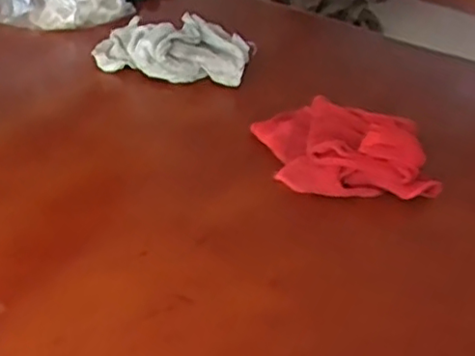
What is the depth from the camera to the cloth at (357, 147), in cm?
60.2
